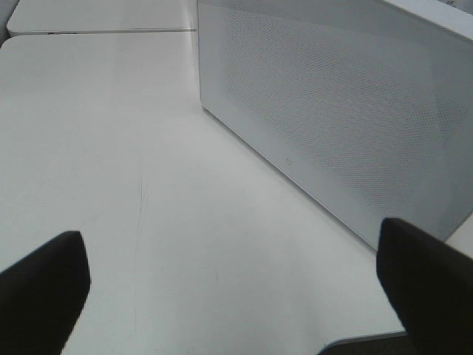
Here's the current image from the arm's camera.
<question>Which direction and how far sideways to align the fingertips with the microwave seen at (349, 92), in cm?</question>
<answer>10.3cm to the right, approximately.</answer>
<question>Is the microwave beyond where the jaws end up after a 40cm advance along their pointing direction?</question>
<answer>no</answer>
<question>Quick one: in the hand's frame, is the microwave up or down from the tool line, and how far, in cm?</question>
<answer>The microwave is 1.6cm up.</answer>
